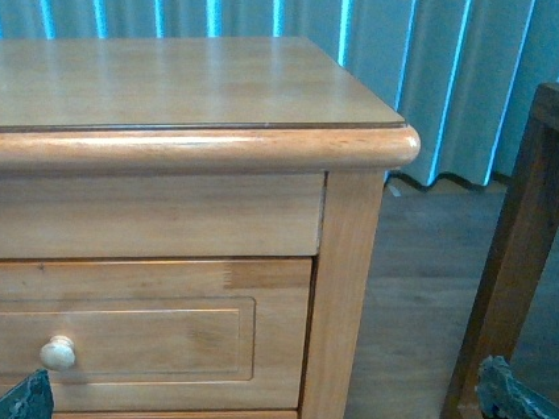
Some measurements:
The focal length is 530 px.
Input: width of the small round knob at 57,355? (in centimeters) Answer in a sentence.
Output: Edge to edge, the small round knob at 57,355 spans 2.5 centimeters.
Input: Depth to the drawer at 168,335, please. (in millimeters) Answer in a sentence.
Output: The drawer at 168,335 is at a depth of 394 millimeters.
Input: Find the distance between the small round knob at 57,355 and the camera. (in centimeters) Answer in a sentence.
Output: From the viewpoint of this photo, the small round knob at 57,355 is 37.9 centimeters away.
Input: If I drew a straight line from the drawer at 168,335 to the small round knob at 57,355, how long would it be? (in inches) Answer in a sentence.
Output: Taking depth into account, the drawer at 168,335 and the small round knob at 57,355 are 3.2 inches apart.
